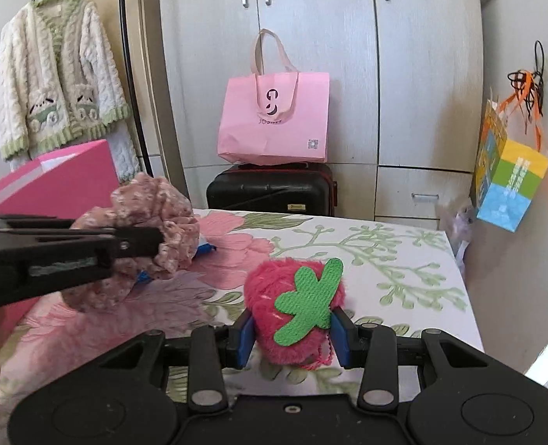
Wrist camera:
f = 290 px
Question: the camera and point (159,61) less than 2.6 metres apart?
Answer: yes

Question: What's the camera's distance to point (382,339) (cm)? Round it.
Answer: 8 centimetres

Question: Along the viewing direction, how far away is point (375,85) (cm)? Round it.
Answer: 78 centimetres

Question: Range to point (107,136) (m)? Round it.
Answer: 1.07 metres

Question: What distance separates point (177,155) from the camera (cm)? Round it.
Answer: 125 centimetres

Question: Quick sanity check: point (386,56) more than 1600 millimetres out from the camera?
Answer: no

